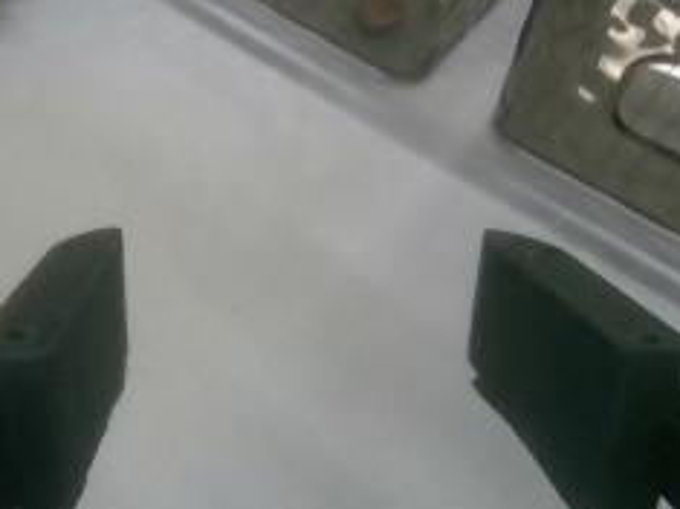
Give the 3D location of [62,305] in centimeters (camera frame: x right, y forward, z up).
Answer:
(-3.4, 7.2, -0.6)

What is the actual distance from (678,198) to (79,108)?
0.21m

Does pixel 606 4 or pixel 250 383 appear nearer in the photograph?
pixel 606 4

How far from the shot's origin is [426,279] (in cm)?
21.2

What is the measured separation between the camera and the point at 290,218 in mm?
220

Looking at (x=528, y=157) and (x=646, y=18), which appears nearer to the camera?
(x=646, y=18)

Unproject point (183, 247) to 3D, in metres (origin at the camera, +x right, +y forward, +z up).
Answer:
(-0.054, 0.213, 0.002)

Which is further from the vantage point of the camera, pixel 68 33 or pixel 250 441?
pixel 68 33

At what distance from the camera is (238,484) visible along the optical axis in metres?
0.18

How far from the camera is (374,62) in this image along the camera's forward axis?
0.24 meters

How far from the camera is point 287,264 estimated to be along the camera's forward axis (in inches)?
8.34

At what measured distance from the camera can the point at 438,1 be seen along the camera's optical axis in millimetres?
211

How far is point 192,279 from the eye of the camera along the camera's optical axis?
0.21m

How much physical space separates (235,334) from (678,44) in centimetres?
14.4

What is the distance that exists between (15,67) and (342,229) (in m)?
0.16

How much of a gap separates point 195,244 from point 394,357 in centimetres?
7.6

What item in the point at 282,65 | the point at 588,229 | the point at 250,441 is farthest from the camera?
the point at 282,65

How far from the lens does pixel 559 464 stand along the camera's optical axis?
3.35 inches

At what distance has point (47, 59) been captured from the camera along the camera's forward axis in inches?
9.83

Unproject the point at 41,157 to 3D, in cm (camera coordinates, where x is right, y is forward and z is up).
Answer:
(-11.5, 22.8, 3.7)

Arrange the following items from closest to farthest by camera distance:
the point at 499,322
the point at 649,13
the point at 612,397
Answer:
1. the point at 612,397
2. the point at 499,322
3. the point at 649,13

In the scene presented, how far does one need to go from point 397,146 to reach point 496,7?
0.08 meters

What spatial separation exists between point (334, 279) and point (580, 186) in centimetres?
9.1
